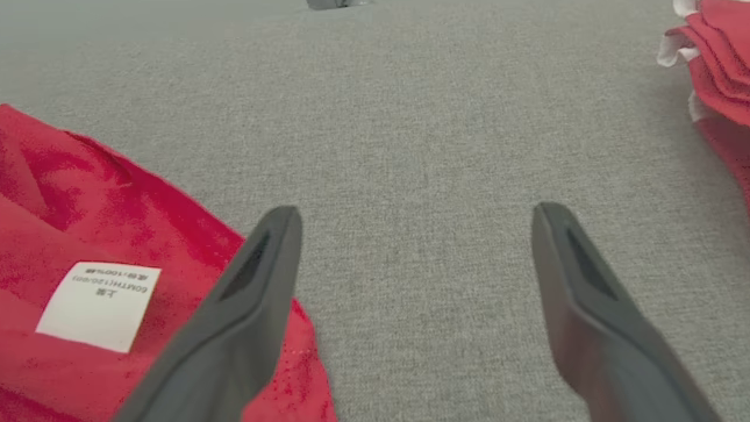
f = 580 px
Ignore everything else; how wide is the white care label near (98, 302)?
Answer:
Roughly 0.026 m.
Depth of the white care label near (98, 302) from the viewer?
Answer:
Roughly 0.165 m.
